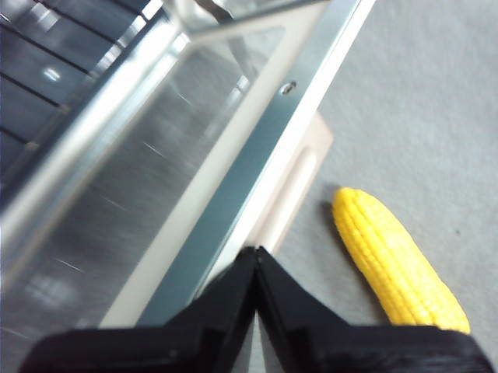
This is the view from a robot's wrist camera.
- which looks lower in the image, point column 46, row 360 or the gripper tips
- point column 46, row 360
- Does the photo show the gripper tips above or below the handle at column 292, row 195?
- below
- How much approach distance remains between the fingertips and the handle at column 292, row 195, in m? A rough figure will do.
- roughly 0.03 meters
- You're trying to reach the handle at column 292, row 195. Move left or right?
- right
